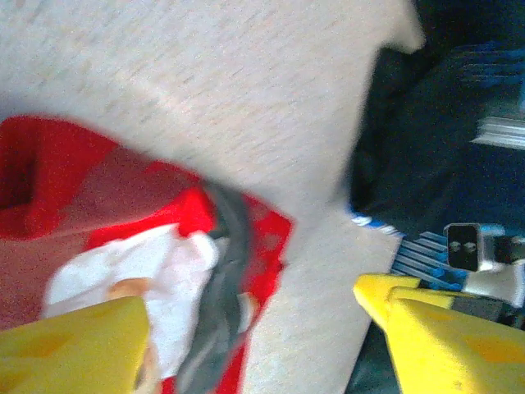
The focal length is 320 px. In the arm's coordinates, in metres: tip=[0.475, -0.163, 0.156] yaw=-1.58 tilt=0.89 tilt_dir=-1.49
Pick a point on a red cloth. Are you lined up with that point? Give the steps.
Red cloth: pixel (95, 192)
Where the gripper would land if it went straight down: (121, 225)
Gap right in the picture ≈ -0.007 m
Gap up in the picture ≈ 0.018 m
Picture right, in the arm's axes = (cos(yaw), sin(yaw)) = (cos(-1.58), sin(-1.58)) = (-0.009, -1.000)
Picture up, in the arm's axes = (-sin(yaw), cos(yaw)) = (1.000, -0.009)
Move = gap right × picture right + gap up × picture up = -0.007 × (-0.009, -1.000) + 0.018 × (1.000, -0.009) = (0.018, 0.007) m
Goal = tip + move = (0.475, -0.163) + (0.018, 0.007) = (0.493, -0.156) m
Distance to move = √(0.018² + 0.007²) = 0.019 m
Lined up (within 0.02 m)? 0.019 < 0.02, so yes
